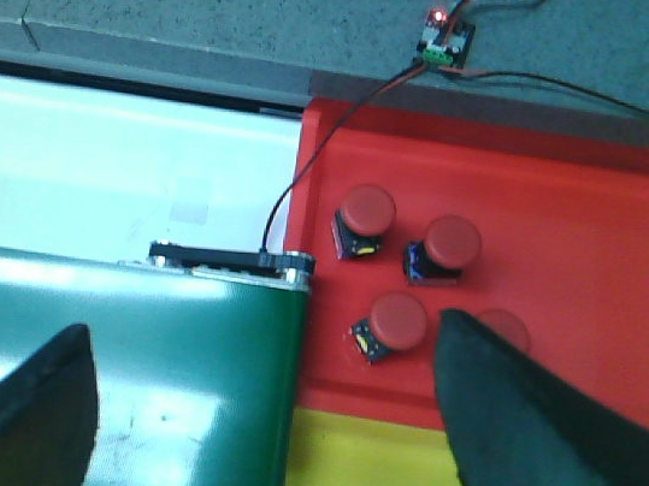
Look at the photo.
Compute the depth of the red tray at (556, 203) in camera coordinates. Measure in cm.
The depth is 49.5 centimetres.
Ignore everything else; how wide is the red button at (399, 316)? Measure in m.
I'd estimate 0.036 metres.
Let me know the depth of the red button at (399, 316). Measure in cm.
Estimated at 38.0 centimetres.
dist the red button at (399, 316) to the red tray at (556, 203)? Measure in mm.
roughly 208 millimetres
